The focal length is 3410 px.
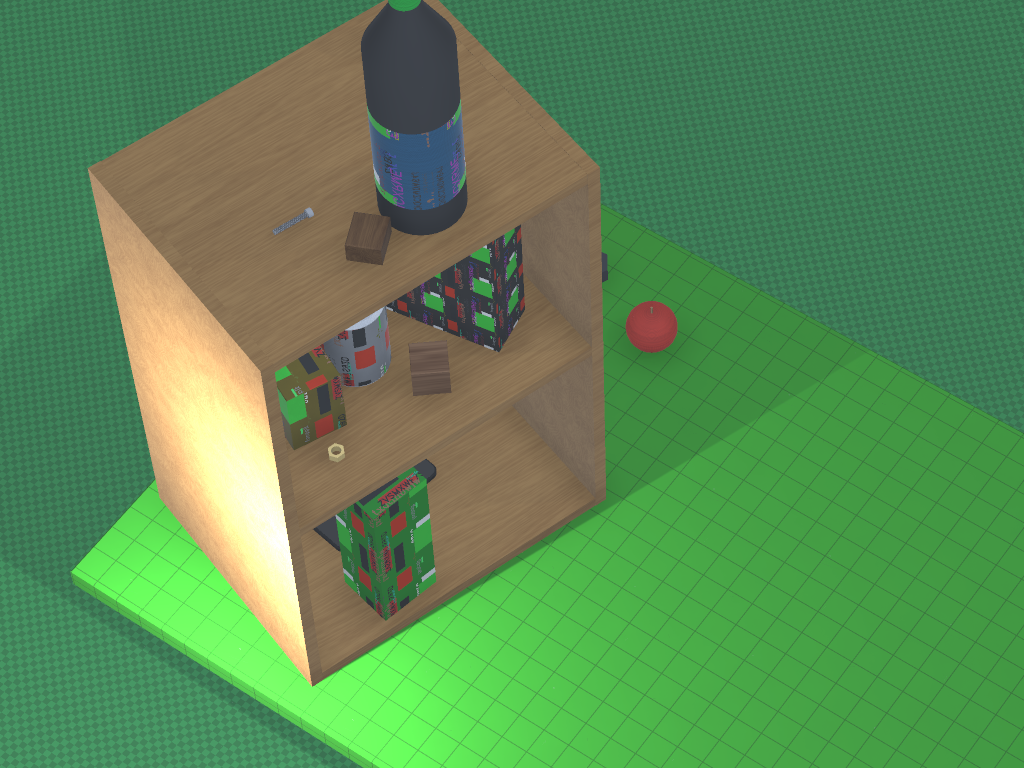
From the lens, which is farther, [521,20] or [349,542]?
[521,20]

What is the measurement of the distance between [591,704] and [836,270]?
136.1cm

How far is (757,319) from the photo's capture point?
395.5 centimetres

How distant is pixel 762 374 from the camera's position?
3911mm

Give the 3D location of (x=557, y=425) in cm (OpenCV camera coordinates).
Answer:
(5.0, 4.6, 378.5)

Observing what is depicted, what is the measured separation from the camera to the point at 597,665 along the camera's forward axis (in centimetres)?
370.0

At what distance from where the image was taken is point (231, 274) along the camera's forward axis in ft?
10.729

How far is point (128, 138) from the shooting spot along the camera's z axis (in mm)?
5058

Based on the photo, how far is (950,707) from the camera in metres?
3.657

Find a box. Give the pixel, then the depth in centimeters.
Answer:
(389,544), 361.4 centimeters

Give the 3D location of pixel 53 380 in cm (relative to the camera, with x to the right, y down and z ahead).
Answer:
(-64.7, -0.5, 481.4)

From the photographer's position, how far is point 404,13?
306.5 centimetres

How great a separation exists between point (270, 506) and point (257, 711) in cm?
110.9

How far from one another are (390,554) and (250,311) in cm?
47.6

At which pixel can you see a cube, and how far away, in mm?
(429, 368), 3508 mm

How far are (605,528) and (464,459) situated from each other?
180 millimetres

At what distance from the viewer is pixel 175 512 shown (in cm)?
381.4

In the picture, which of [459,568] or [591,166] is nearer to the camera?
[591,166]
